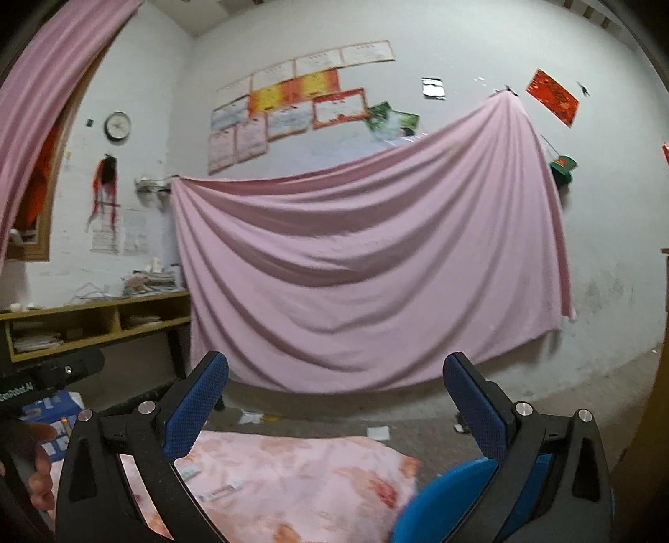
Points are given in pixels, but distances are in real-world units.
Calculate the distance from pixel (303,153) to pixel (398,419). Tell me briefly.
1296 millimetres or so.

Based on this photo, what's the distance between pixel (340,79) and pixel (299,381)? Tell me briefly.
Close to 1454 millimetres.

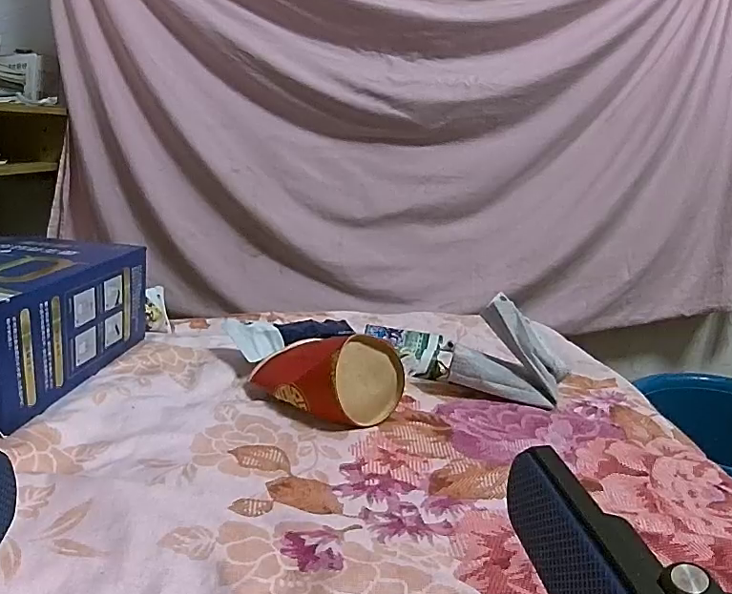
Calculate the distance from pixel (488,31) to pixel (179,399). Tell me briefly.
1149 millimetres or so.

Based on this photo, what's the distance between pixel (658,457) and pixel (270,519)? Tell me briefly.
Close to 231 millimetres.

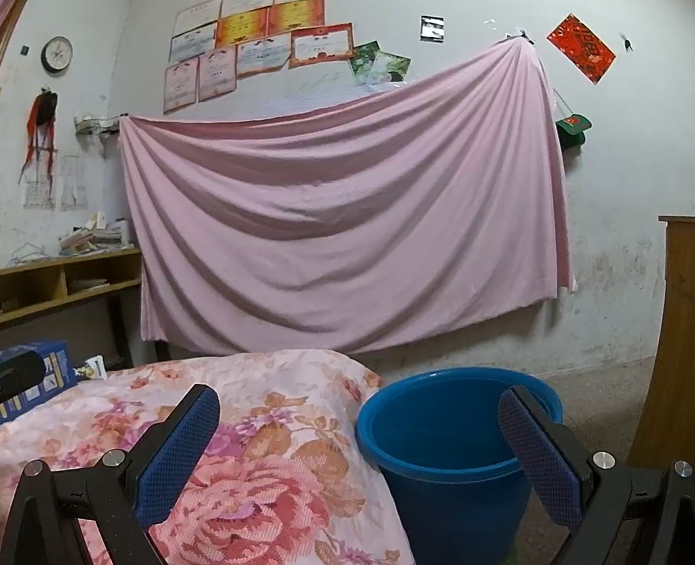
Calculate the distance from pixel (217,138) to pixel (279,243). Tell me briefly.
509 millimetres or so.

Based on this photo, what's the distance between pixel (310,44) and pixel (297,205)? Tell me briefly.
Close to 725 millimetres.

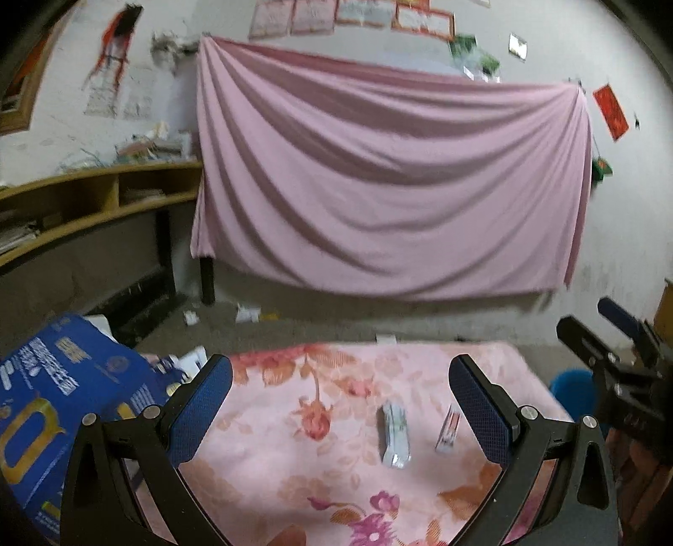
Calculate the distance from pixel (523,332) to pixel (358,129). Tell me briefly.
1274 millimetres or so.

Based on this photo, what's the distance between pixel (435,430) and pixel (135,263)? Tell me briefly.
Close to 1297 millimetres.

